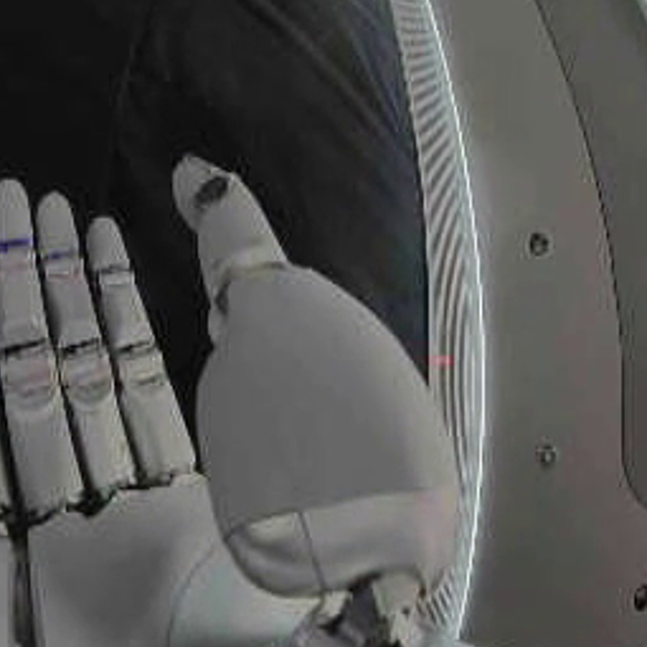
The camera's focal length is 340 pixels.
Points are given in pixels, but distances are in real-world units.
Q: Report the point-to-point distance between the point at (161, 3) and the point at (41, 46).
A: 0.32 meters
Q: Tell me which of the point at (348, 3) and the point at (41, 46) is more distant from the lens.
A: The point at (348, 3)
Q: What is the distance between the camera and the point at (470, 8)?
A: 1.64 meters
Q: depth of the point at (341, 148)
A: 1.14 meters
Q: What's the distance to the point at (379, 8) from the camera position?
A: 1.85 meters
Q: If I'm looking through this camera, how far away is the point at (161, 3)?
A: 0.56 meters
